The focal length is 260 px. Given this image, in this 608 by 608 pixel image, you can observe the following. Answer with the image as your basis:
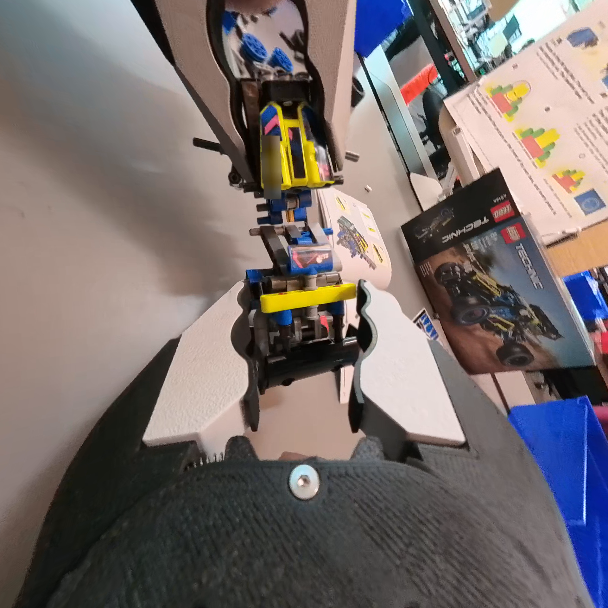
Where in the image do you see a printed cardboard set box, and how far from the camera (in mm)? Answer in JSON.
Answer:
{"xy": [493, 296], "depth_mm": 341}

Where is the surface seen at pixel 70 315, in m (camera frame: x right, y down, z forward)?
(-0.129, 0.006, 0.141)

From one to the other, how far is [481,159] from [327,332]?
17.44 inches

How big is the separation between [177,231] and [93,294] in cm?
7.0

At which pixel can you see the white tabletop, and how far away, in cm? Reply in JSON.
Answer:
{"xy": [98, 230], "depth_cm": 16.1}

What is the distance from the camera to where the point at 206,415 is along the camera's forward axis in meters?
0.065

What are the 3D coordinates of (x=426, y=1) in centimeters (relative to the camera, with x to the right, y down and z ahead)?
(75.5, -187.3, 157.7)

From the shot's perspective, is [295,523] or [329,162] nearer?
[295,523]

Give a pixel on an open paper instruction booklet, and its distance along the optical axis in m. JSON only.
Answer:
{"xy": [358, 243], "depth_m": 0.305}

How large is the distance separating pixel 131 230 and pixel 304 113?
0.437ft

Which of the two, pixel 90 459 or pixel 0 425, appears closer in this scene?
pixel 90 459

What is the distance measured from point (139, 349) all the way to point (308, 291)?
0.365 feet

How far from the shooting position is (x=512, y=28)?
333.6cm

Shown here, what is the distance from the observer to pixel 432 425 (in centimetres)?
6.4

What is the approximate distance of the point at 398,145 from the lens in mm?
534

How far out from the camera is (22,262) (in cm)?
13.5

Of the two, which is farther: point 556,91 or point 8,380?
point 556,91

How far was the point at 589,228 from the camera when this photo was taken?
0.359 meters

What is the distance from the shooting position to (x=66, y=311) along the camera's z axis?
14.0 cm

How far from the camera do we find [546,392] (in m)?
2.605
